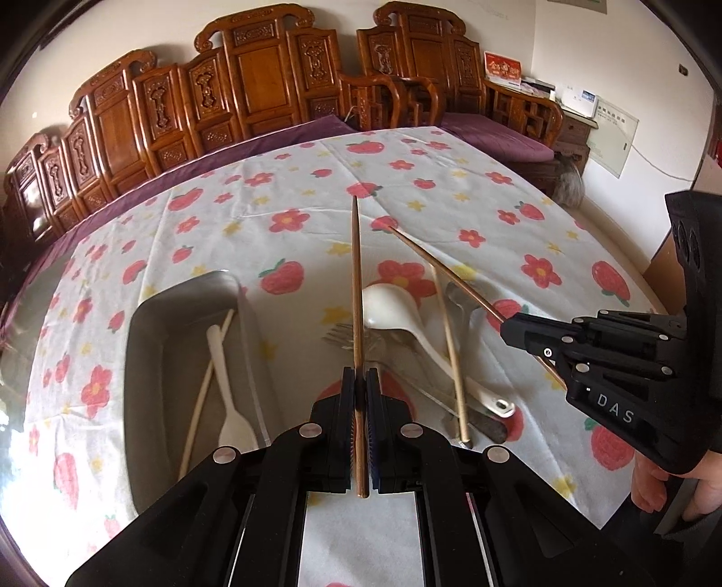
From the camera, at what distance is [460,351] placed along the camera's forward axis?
0.755 feet

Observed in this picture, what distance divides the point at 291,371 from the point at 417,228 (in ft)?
0.75

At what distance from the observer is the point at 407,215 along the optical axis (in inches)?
13.81

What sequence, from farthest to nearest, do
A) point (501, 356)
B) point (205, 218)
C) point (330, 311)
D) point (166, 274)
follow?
point (205, 218), point (166, 274), point (330, 311), point (501, 356)

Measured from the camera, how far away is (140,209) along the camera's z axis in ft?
1.47

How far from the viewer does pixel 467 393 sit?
20.3 centimetres

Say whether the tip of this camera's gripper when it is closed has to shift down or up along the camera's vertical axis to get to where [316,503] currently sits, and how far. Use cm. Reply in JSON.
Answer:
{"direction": "down", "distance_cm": 10.5}

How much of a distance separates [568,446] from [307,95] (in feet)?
4.41

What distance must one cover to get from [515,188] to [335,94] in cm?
98.9

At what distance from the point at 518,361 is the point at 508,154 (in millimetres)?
909

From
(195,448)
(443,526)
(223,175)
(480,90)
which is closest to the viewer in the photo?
(443,526)

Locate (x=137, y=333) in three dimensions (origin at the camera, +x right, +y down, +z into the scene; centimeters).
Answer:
(-21.1, 2.4, 19.9)

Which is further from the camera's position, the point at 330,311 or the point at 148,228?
the point at 148,228

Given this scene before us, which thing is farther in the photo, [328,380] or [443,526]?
[328,380]

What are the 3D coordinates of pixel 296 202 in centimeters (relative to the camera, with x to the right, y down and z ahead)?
(-9.5, -15.4, 38.2)

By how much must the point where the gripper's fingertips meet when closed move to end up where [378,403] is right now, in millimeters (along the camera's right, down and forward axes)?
(7, -1, -36)

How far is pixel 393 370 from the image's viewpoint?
0.732ft

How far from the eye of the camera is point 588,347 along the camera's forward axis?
4.11 inches

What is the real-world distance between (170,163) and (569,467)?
57.74 inches

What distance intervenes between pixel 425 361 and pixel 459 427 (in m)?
0.06

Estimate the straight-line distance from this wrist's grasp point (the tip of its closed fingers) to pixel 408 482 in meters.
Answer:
0.07

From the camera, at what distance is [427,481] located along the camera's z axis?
2.32 inches

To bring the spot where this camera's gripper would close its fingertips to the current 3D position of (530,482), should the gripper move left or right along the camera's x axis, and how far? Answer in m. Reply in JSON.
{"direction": "right", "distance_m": 0.045}

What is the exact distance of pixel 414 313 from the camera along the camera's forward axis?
0.23 meters

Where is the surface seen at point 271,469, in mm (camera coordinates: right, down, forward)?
(-23, 42, 61)

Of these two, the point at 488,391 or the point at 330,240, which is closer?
the point at 488,391

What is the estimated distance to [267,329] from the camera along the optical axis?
0.25 meters
